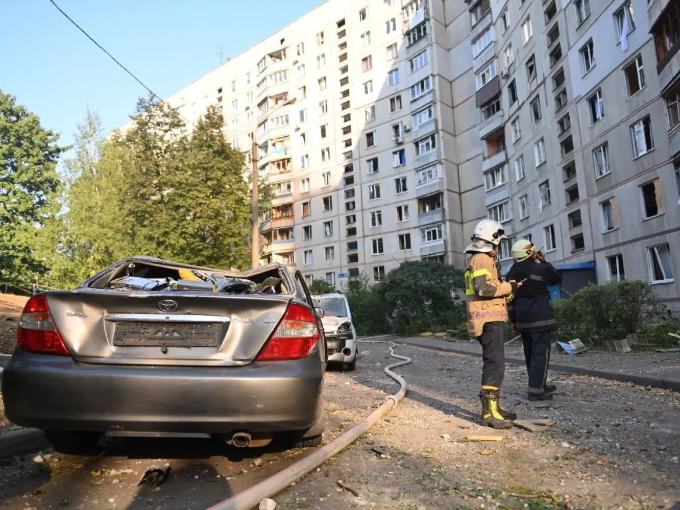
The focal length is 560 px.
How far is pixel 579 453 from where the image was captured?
422cm

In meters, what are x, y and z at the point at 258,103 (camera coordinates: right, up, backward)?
(-9.16, 16.90, -62.16)

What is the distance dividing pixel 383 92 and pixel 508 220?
19.9m

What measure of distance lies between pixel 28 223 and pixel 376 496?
4151 centimetres

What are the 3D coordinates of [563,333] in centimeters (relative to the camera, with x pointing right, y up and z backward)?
(573, -200, -1418)

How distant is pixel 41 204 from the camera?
40.0 metres

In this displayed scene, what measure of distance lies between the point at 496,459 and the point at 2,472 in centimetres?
349

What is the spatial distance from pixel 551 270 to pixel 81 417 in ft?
18.1

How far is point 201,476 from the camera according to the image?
3.72m

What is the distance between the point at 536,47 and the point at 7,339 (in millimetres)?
31615

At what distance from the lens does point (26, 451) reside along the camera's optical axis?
14.0ft

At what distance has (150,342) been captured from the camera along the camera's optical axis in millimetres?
3476

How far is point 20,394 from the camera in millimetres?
3374

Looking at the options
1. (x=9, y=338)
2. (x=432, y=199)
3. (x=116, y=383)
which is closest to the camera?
(x=116, y=383)

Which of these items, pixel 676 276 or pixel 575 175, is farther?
pixel 575 175

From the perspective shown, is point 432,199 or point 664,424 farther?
point 432,199

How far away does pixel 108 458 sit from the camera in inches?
162

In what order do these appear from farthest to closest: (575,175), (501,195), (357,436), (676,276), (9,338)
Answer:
(501,195), (575,175), (676,276), (9,338), (357,436)

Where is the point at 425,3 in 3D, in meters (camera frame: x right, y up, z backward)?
(7.44, 21.84, -48.23)

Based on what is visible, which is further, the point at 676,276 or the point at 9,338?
the point at 676,276

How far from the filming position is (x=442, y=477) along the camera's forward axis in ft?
12.1

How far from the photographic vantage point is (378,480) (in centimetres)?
364

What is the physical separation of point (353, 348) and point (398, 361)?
9.24 feet
